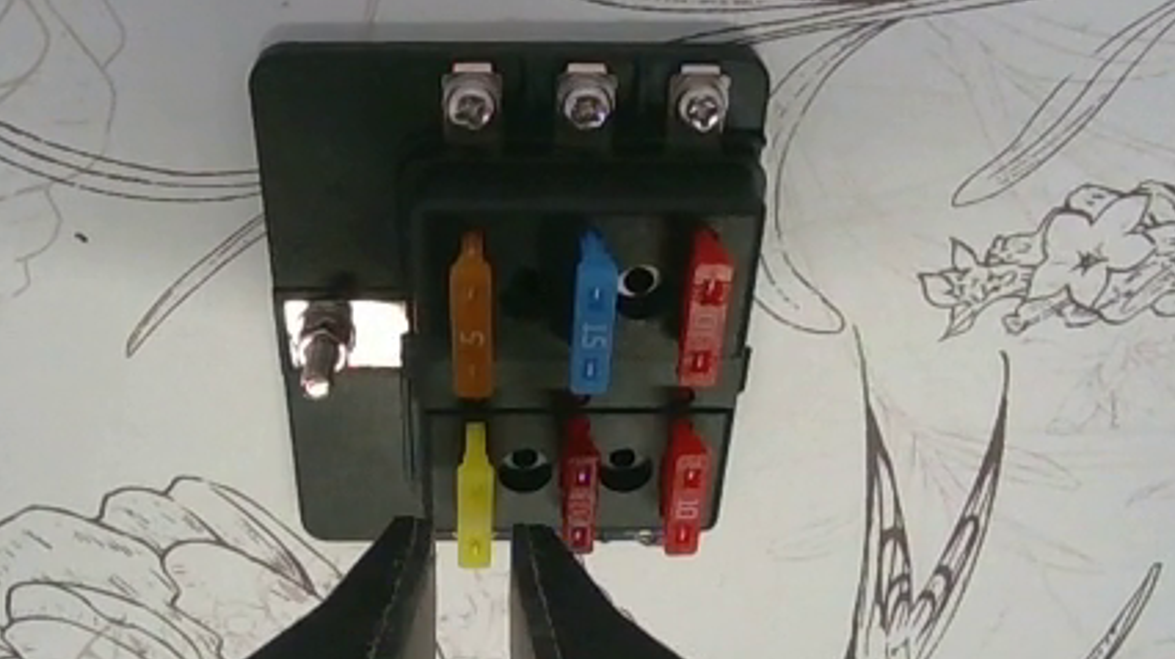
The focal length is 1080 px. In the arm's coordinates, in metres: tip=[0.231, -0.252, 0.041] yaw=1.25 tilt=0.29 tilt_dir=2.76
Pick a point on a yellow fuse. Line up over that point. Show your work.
Yellow fuse: at (475, 470)
Going straight down, the gripper lands at: (437, 491)
Error right in the picture ~ 0.005 m
Error up in the picture ~ 0.006 m
Picture right, in the arm's axes = (cos(yaw), sin(yaw)) = (cos(1.25), sin(1.25)) = (0.315, 0.949)
Picture up, in the arm's axes = (-sin(yaw), cos(yaw)) = (-0.949, 0.315)
Move = error right * picture right + error up * picture up = 0.005 * (0.315, 0.949) + 0.006 * (-0.949, 0.315) = (-0.004, 0.007) m
Goal = tip + move = (0.231, -0.252) + (-0.004, 0.007) = (0.227, -0.245) m
Distance to move = sqrt((-0.004)**2 + 0.007**2) = 0.008 m
Lined up already (within 0.02 m)? 0.008 < 0.02, so yes
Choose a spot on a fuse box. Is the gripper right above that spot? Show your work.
Fuse box: at (514, 230)
Going straight down, the gripper lands at: (437, 491)
Error right in the picture ~ 0.011 m
Error up in the picture ~ 0.040 m
Picture right, in the arm's axes = (cos(yaw), sin(yaw)) = (cos(1.25), sin(1.25)) = (0.315, 0.949)
Picture up, in the arm's axes = (-sin(yaw), cos(yaw)) = (-0.949, 0.315)
Move = error right * picture right + error up * picture up = 0.011 * (0.315, 0.949) + 0.040 * (-0.949, 0.315) = (-0.034, 0.023) m
Goal = tip + move = (0.231, -0.252) + (-0.034, 0.023) = (0.197, -0.229) m
Distance to move = sqrt((-0.034)**2 + 0.023**2) = 0.041 m
Lined up (within 0.02 m)? 0.041 >= 0.02, so no
